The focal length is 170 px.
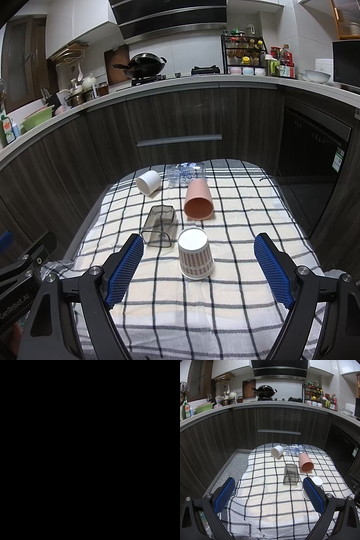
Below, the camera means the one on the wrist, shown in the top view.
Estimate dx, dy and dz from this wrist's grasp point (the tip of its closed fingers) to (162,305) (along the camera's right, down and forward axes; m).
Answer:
(-0.055, 0.189, 0.131)

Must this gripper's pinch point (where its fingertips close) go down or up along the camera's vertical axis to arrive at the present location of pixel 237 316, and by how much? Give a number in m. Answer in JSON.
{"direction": "down", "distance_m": 0.192}

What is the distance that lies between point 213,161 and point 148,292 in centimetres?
53.3

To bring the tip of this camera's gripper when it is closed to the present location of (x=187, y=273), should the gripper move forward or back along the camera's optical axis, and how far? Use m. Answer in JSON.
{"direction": "forward", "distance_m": 0.163}

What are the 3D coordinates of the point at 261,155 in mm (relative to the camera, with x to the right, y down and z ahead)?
(564, -183, 1087)

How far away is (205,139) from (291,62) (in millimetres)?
799

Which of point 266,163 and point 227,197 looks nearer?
point 227,197

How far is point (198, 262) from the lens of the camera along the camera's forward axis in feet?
0.885

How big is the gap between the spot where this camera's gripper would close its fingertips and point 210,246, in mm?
262

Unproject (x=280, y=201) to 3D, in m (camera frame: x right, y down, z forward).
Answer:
(0.290, 0.059, 0.435)

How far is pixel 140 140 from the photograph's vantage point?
1.173m

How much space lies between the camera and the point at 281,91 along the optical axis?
80.9 centimetres

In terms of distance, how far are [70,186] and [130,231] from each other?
0.831 m

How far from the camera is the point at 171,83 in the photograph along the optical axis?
0.904 metres

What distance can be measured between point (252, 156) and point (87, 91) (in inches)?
64.23

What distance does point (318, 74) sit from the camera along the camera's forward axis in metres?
0.521

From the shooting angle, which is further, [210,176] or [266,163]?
[266,163]

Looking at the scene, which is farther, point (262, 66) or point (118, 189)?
point (262, 66)

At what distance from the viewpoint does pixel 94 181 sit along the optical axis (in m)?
1.254

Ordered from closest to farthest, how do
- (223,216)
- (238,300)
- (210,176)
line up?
(238,300) < (223,216) < (210,176)

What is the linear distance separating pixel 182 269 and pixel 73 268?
292 millimetres

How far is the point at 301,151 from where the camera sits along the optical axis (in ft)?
2.323

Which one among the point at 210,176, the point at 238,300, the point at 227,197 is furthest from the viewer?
the point at 210,176

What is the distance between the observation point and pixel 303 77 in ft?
2.347

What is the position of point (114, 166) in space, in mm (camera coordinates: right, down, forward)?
(-544, -119, 1328)

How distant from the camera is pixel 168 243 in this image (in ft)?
1.267

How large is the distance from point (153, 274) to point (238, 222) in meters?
0.240
